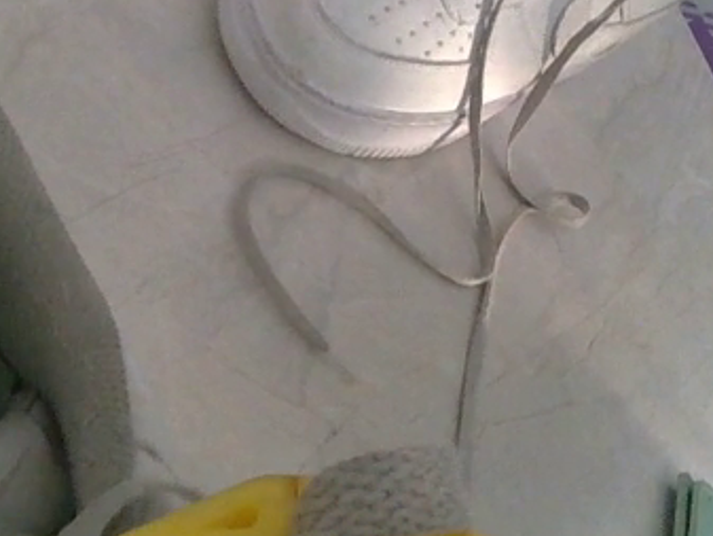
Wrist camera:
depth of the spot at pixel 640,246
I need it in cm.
The camera sees the spot at pixel 640,246 at a depth of 48.7 cm.
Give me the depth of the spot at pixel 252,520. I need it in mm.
The depth of the spot at pixel 252,520 is 83 mm.
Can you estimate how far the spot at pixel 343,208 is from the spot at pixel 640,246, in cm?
The straight-line distance between the spot at pixel 640,246 and the spot at pixel 343,208 is 22.2 cm.
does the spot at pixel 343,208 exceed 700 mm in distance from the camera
Nope.
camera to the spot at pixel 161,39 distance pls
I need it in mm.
The estimated depth of the spot at pixel 161,39 from the camera is 304 mm.
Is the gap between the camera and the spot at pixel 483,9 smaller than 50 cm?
Yep.
